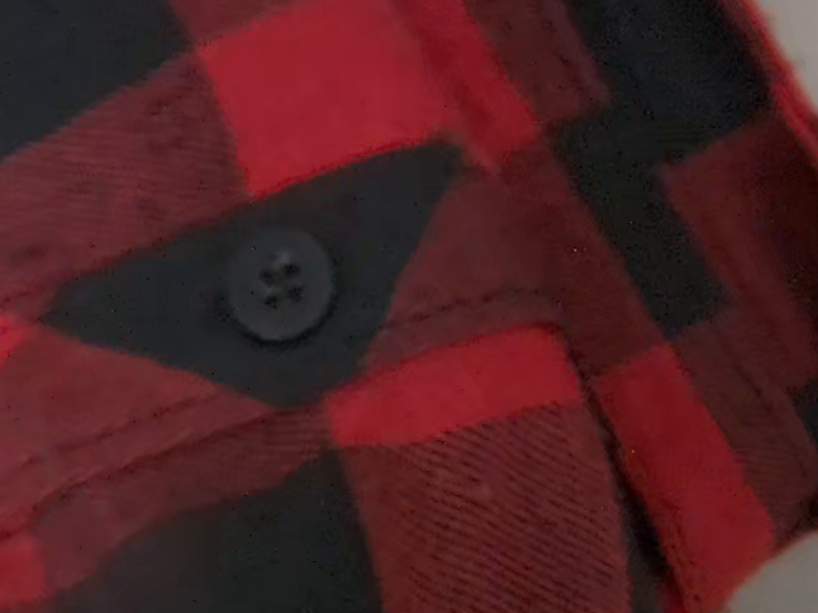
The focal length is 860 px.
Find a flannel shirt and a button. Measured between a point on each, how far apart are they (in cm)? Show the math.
Flannel shirt: at (139, 221), depth ≈ 11.6 cm
Button: at (283, 284), depth ≈ 10.8 cm
Gap in the image plane ≈ 2.2 cm
Depth gap = 11.6 - 10.8 = 0.8 cm
Total distance = sqrt(gap in the image plane^2 + depth gap^2) = sqrt(2.2^2 + 0.8^2) = 2.3 cm
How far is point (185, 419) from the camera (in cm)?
10.9
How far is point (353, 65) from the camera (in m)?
0.117
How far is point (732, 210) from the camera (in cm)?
13.9
